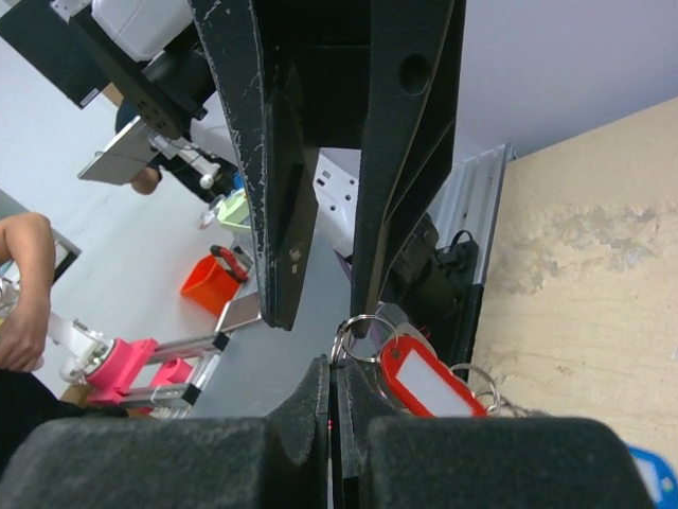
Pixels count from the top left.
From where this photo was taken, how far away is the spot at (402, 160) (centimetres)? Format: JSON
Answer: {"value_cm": 12.7}
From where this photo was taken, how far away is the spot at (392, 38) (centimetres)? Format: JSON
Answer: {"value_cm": 11.6}
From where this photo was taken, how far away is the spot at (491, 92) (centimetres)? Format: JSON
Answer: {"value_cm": 62.0}
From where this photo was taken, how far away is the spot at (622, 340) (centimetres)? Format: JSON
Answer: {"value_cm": 37.4}
